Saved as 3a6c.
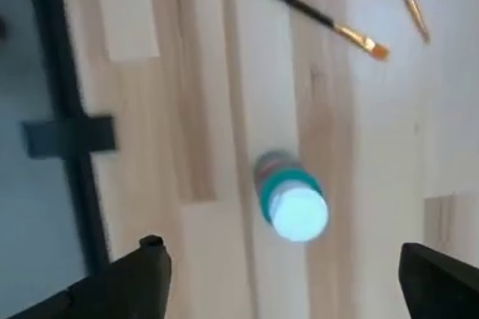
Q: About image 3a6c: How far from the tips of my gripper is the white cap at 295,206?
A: Looks like 8.5 centimetres.
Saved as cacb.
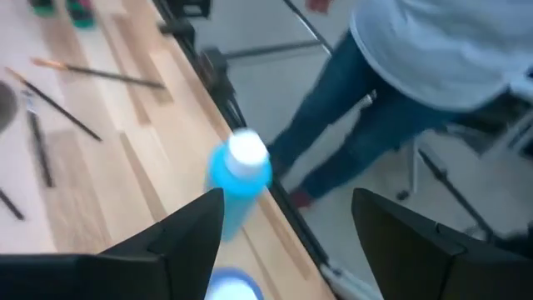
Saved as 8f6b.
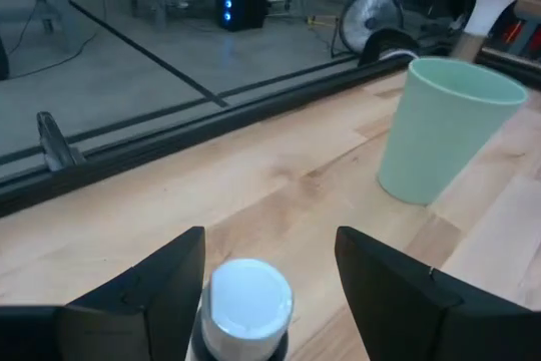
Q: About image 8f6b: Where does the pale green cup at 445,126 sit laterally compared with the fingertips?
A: It comes to 13.3 centimetres right.
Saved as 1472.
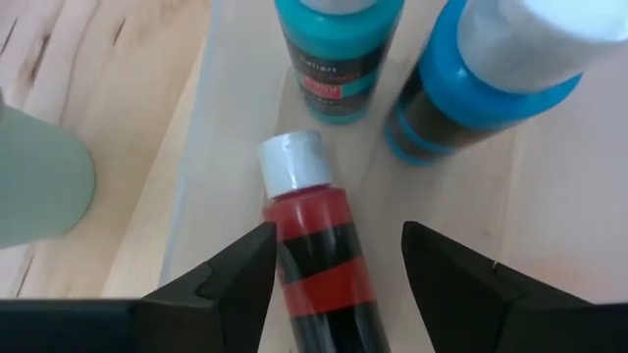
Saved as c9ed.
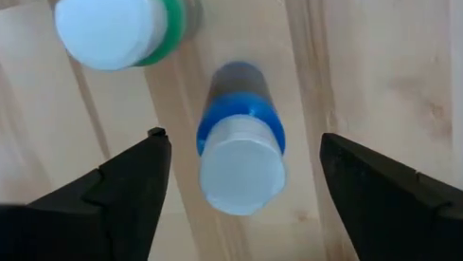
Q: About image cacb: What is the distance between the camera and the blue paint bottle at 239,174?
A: 19.6 centimetres, roughly.
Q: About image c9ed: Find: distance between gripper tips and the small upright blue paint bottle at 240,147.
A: 2.0 centimetres.
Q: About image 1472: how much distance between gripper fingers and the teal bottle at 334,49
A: It's 6.0 centimetres.
